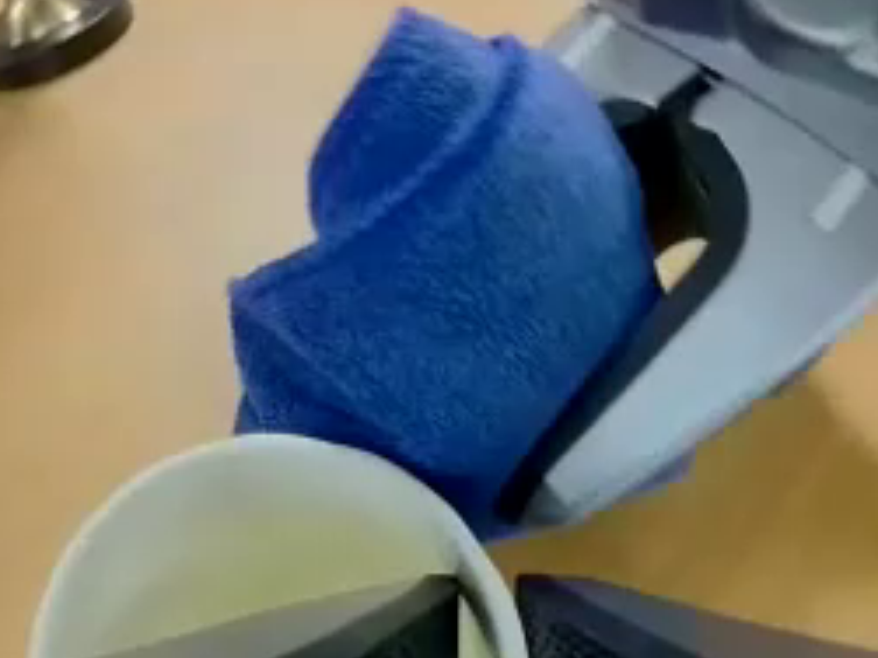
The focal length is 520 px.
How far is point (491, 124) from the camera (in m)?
0.094
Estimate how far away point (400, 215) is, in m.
0.097
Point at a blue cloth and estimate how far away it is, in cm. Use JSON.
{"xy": [477, 264], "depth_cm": 10.1}
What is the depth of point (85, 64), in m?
0.287
